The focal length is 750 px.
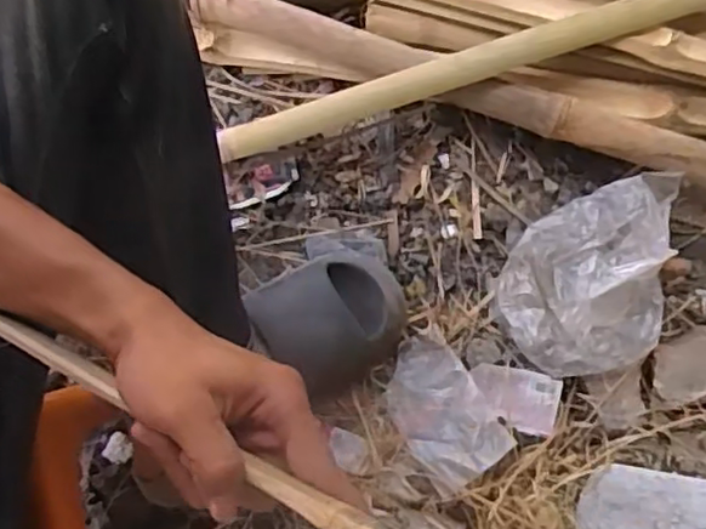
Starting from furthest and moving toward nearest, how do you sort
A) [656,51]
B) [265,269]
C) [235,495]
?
[265,269] > [656,51] > [235,495]

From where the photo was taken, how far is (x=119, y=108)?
49.0 cm

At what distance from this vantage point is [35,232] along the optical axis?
41.1 cm

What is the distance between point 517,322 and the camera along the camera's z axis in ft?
2.424

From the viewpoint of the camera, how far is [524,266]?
0.745 metres

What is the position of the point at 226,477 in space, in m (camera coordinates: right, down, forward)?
(-0.059, 0.099, 0.349)

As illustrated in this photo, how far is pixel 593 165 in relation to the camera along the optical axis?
80.6 centimetres

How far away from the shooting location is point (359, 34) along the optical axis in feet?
2.526

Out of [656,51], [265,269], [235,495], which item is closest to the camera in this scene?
[235,495]

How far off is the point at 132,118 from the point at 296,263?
0.330m

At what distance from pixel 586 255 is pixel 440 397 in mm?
195

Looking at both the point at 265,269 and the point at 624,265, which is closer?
the point at 624,265

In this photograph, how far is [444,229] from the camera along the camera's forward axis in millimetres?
799

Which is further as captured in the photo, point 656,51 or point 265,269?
point 265,269

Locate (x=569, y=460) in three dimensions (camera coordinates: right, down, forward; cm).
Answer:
(20.8, 18.9, 72.6)

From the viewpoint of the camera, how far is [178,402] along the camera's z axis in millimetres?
356

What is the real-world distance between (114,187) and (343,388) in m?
0.362

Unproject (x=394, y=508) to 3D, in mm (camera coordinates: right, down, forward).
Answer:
(40, 231, 713)

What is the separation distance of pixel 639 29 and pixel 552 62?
0.088 metres

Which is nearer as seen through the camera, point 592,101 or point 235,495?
point 235,495

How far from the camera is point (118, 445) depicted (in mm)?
746

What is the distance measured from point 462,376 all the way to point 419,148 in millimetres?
253

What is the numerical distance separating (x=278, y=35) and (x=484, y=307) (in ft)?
1.173
